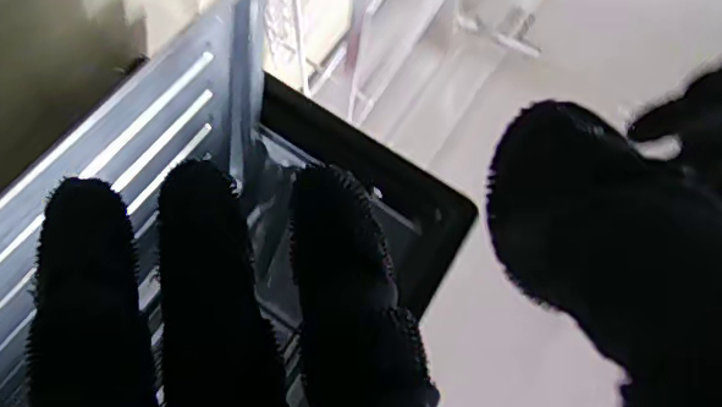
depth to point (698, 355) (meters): 0.067
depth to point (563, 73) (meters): 0.801
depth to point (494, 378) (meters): 0.650
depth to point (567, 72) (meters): 0.803
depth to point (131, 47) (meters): 0.332
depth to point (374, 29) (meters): 0.775
